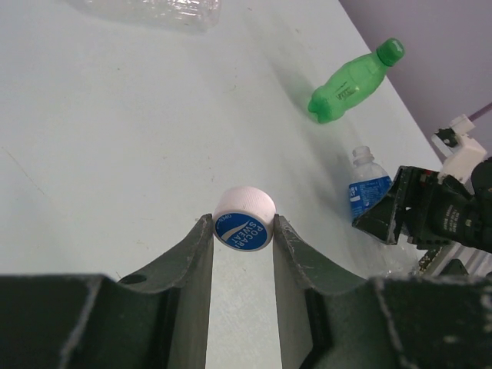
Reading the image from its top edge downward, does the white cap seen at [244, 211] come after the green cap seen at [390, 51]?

yes

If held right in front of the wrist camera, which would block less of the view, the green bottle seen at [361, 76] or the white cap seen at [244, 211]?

the white cap

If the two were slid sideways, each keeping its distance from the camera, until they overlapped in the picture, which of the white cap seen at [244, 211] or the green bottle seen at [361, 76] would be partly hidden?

the green bottle

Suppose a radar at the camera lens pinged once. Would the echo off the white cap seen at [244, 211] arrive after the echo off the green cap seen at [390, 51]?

no

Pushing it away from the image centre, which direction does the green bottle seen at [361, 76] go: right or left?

right

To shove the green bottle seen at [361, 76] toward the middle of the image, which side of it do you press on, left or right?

right

